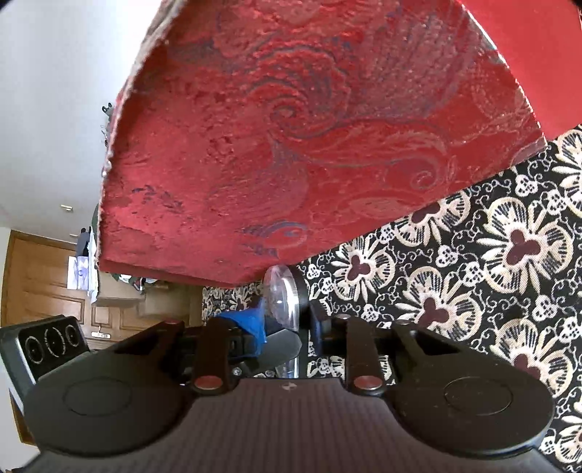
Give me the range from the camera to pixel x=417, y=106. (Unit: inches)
Looking through the camera, pixel x=417, y=106 is about 2.5 in away.

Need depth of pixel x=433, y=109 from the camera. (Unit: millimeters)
Looking through the camera, pixel x=433, y=109 is about 64 mm away.

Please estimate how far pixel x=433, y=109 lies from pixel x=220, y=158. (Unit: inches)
A string stretched from pixel x=433, y=109 to pixel x=220, y=158 would measure 2.6 in.

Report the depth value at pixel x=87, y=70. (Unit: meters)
The distance from the camera to pixel x=87, y=70 is 0.489 m.

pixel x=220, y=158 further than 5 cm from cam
Yes.

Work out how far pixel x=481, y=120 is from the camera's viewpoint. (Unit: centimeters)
The camera sees pixel x=481, y=120 at a depth of 6.5 cm.

